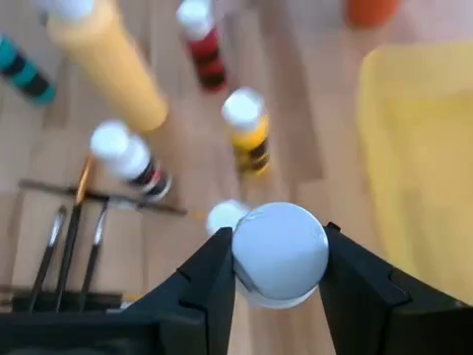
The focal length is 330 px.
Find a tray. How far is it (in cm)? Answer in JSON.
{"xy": [464, 163], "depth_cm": 31.2}
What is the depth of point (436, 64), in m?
0.30
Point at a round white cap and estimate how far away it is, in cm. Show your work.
Pixel: (280, 249)
Edge pixels: (280, 202), (280, 304)
Span in pixels = 304 − 202 = 102 px
True span ≈ 2.7 cm
Depth = focal length × true span / span in pixels = 330 × 2.7 / 102 = 8.7 cm
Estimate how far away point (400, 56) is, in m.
0.29
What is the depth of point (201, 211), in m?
0.32
